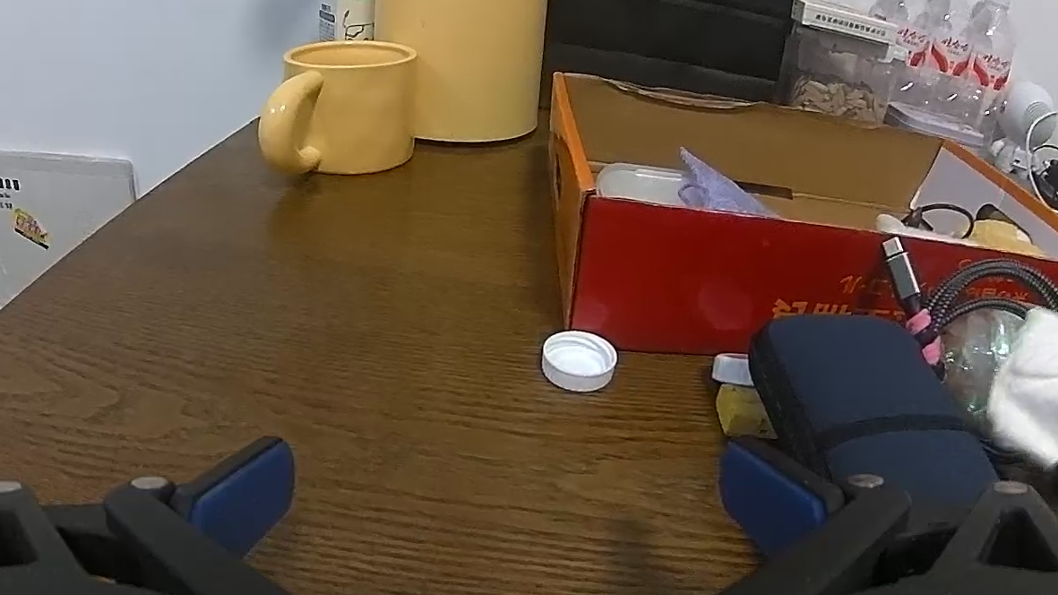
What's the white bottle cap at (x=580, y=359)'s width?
Probably around 30 millimetres.
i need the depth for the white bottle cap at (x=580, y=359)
Looks like 265 millimetres.
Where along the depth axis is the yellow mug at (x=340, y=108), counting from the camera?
Estimated at 420 millimetres.
